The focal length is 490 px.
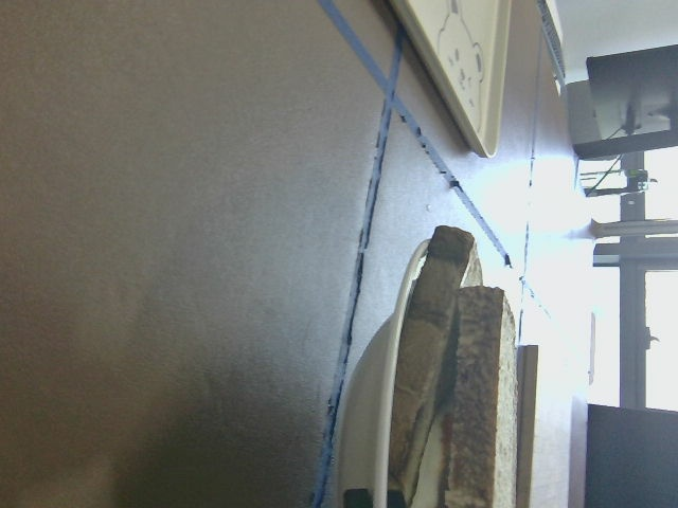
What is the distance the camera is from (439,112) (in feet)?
1.207

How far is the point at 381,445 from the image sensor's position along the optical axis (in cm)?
13.2

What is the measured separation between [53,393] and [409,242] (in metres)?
0.231

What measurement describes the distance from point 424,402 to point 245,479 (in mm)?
87

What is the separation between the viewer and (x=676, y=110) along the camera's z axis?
1057 mm

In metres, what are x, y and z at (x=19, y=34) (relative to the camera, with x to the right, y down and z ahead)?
(-0.080, -0.056, 0.123)

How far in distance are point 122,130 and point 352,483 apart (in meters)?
0.121

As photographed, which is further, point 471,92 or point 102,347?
point 471,92

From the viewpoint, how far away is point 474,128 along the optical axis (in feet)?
1.294

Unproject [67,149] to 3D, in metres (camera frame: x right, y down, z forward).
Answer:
(-0.073, -0.029, 0.133)

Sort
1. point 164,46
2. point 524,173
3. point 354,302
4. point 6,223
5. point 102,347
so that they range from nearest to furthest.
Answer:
point 6,223
point 102,347
point 164,46
point 354,302
point 524,173

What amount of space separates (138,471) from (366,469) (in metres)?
0.070

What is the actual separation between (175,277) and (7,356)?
0.053 metres

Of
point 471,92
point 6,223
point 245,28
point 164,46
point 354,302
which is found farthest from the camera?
point 471,92

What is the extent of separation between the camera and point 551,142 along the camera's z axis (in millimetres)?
801

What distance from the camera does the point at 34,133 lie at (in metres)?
0.126

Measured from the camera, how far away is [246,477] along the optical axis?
0.189 meters

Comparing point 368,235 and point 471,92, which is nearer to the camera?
point 368,235

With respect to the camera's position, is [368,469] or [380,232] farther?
[380,232]

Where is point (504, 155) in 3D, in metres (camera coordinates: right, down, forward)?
(0.180, -0.111, 0.537)

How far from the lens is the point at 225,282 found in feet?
0.593

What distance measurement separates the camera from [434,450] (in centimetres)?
13.5

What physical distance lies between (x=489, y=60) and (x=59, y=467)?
19.11 inches
